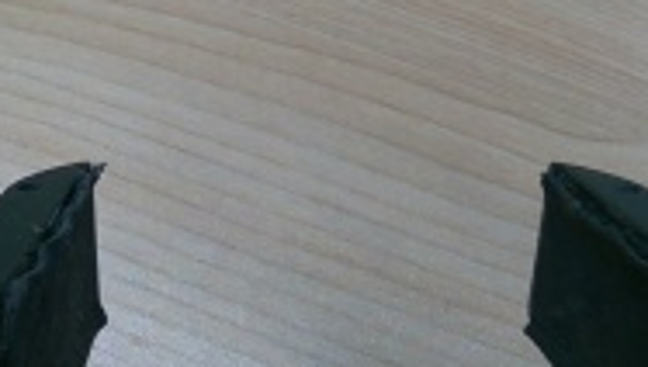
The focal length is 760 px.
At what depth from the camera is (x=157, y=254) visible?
15.0 cm

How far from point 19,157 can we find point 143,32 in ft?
0.14

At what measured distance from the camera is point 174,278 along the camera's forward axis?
14.7cm

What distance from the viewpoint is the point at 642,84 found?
180 mm

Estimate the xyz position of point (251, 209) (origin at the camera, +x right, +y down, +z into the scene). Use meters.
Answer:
(-0.015, 0.005, 0.156)

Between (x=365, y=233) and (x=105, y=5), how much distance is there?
0.284 feet

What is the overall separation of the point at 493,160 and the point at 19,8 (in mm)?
119

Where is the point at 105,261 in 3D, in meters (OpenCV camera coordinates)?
(-0.044, 0.016, 0.148)

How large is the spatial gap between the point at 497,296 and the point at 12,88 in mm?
115

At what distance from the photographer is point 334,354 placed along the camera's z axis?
142 millimetres

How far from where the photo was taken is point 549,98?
6.95 inches

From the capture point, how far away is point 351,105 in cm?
17.1

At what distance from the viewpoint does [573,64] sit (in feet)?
0.60

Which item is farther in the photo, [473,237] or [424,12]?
[424,12]

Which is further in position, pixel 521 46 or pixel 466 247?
pixel 521 46

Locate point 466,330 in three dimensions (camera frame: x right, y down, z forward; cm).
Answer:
(2.7, 2.8, 14.7)

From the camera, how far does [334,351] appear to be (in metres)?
0.14

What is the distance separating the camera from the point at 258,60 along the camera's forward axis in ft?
0.58

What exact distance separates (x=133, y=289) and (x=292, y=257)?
0.105 ft

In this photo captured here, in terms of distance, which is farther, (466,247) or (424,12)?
(424,12)

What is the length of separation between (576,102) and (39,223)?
0.435ft
